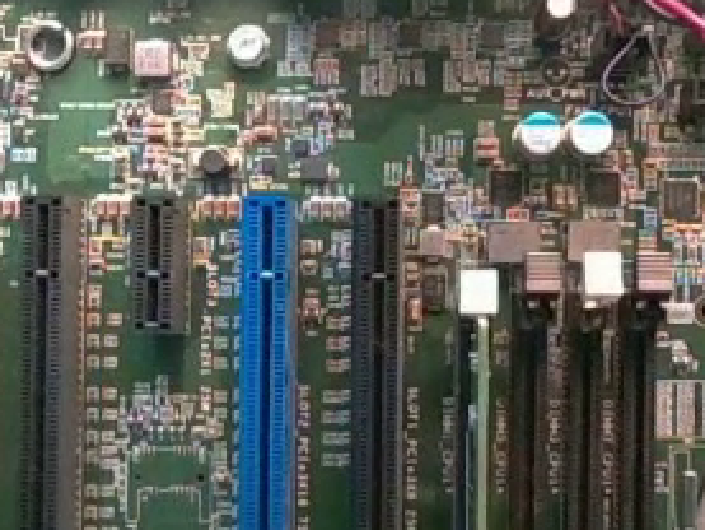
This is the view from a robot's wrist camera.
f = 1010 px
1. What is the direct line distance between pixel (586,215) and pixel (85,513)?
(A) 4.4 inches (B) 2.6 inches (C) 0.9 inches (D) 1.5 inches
A
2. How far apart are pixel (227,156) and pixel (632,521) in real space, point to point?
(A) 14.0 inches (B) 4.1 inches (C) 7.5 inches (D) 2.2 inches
B
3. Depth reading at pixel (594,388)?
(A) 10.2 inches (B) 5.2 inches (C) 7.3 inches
C
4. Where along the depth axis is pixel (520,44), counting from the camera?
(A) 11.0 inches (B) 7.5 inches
B
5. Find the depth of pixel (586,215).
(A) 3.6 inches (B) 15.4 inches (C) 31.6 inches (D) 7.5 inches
D
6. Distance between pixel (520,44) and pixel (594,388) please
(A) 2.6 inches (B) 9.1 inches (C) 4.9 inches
A
